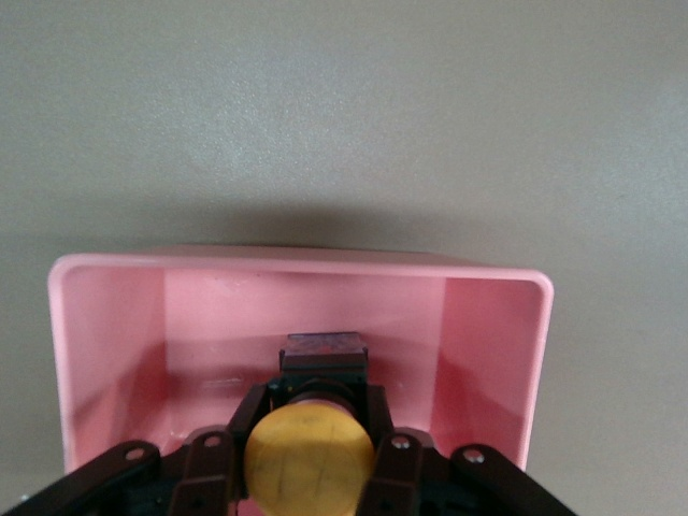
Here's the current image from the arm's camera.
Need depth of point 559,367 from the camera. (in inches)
It's about 8.5 inches away.

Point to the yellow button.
310,459

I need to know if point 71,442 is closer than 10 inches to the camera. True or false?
True.

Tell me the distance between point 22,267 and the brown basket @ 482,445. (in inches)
I don't see any brown basket in this image.

